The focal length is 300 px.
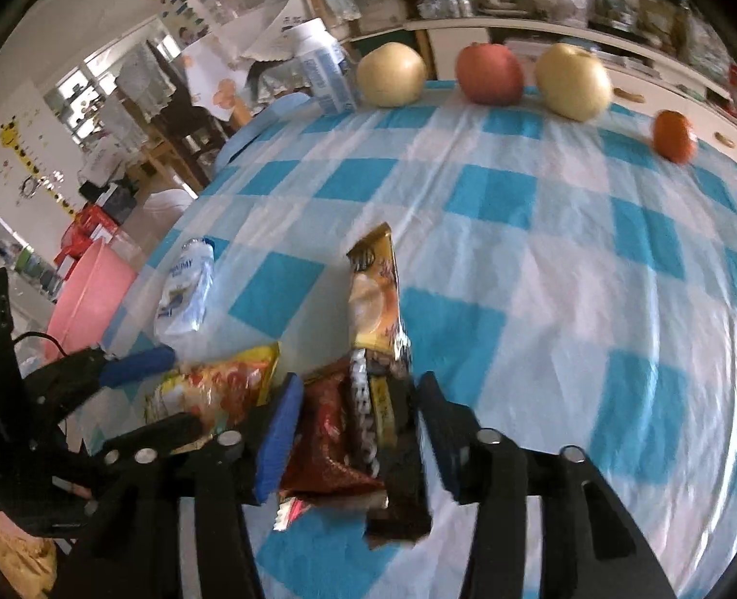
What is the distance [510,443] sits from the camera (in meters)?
0.073

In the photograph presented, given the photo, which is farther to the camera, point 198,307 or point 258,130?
point 258,130

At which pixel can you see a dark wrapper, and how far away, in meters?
(400, 497), 0.086 meters

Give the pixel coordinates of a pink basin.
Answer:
[91,299]

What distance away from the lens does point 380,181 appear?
0.215 m

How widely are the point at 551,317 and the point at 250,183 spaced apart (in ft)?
0.998

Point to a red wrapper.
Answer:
[327, 435]

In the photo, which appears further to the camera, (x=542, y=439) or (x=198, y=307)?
(x=198, y=307)

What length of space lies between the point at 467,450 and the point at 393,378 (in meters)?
0.052

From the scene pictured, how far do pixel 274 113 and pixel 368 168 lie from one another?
0.999 ft

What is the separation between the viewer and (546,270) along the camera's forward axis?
0.443 feet

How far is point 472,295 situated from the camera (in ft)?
0.468

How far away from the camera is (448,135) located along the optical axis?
0.741ft

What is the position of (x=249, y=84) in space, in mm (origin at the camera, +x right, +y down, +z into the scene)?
(-573, -1050, 1082)

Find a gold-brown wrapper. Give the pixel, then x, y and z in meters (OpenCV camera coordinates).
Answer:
(373, 295), at (0.003, -0.002, 0.142)

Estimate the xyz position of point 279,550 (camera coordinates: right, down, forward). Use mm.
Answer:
(-43, 121, 100)

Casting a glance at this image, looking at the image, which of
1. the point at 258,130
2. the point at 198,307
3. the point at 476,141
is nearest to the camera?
the point at 198,307

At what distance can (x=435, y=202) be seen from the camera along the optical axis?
18.5cm

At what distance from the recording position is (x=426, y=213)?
182 mm

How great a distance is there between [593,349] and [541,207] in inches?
3.70

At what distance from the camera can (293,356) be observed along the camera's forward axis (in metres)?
0.157
